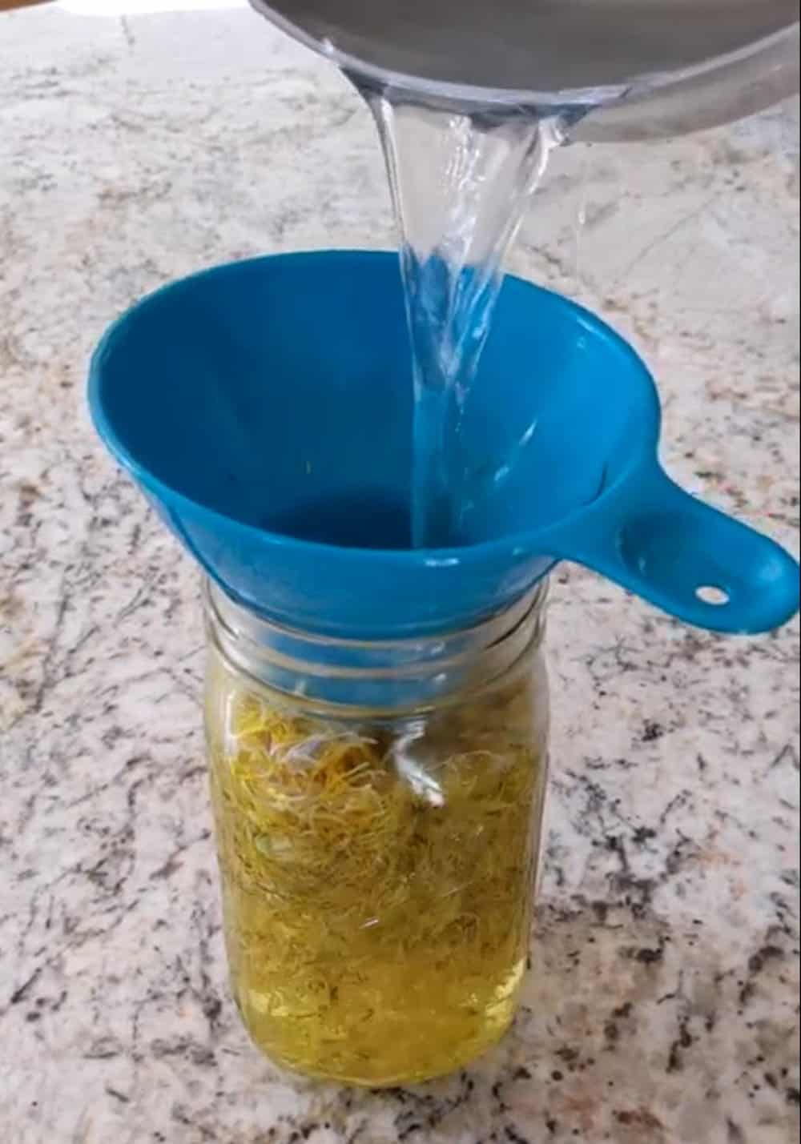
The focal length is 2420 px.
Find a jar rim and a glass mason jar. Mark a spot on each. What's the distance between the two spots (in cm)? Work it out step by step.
Jar rim: at (372, 659), depth ≈ 64.1 cm
Glass mason jar: at (378, 835), depth ≈ 67.8 cm
Gap in the image plane ≈ 5.1 cm
Depth gap = 67.8 - 64.1 = 3.7 cm
Total distance = √(gap in the image plane² + depth gap²) = √(5.1² + 3.7²) = 6.3 cm
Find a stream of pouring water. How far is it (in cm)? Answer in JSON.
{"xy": [452, 270], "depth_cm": 68.9}
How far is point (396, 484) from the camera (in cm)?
72.1
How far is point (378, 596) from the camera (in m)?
0.602
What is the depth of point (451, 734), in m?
0.678
